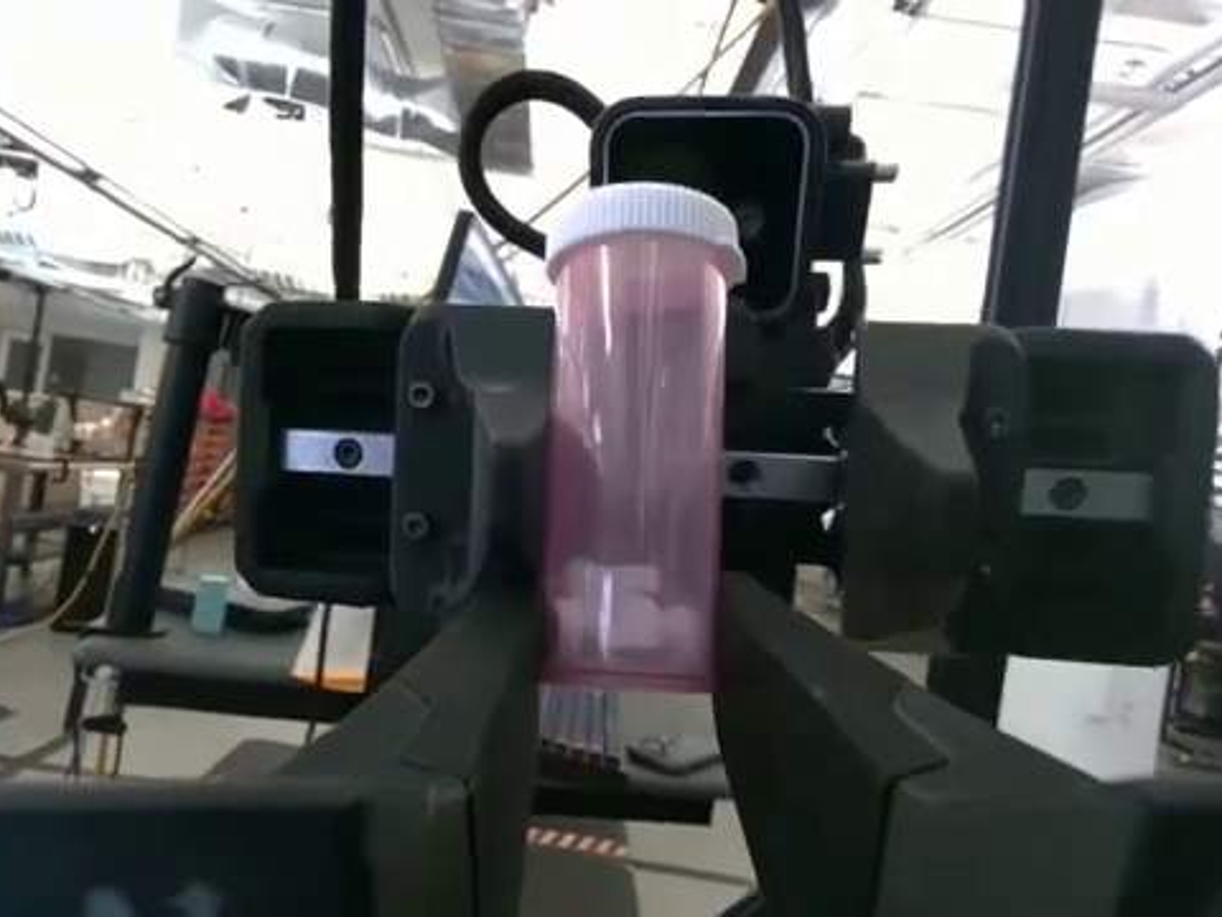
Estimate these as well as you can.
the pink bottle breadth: 0.8 inches
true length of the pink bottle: 2.4 inches
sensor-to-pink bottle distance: 4.1 inches
